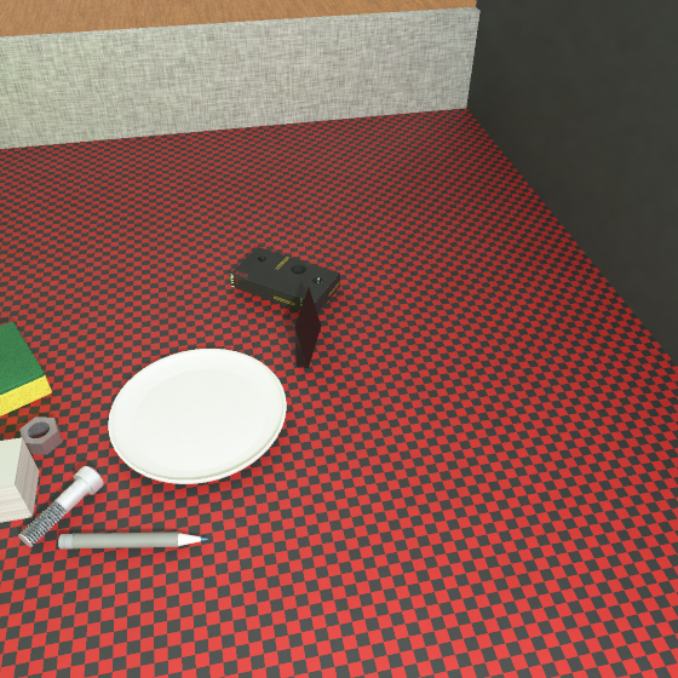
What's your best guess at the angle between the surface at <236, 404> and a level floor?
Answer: 0°
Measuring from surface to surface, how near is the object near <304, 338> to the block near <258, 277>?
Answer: 1.6 centimetres
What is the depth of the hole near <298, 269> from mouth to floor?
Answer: 1.0 centimetres
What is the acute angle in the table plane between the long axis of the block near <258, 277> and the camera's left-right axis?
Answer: 27°
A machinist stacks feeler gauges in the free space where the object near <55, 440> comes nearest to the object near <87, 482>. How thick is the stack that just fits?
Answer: 5.2 centimetres
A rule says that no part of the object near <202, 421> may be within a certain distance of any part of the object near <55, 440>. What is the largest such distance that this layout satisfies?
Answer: 4.6 centimetres
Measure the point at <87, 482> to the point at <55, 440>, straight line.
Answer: 7.7 centimetres
